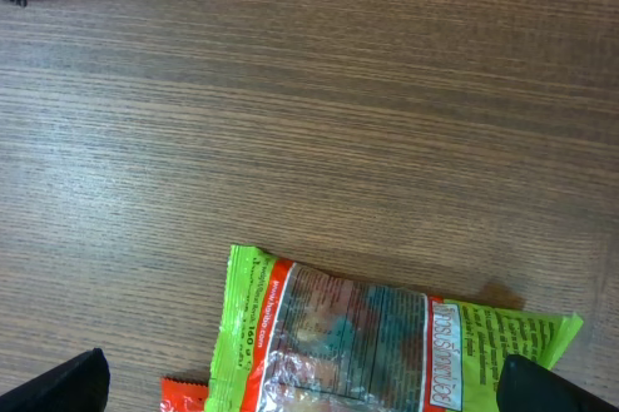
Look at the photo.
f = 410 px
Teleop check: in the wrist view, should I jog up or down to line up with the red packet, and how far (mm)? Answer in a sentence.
I'd say 95 millimetres down.
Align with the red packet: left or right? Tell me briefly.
Left.
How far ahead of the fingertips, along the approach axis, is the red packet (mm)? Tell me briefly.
About 81 millimetres along the axis.
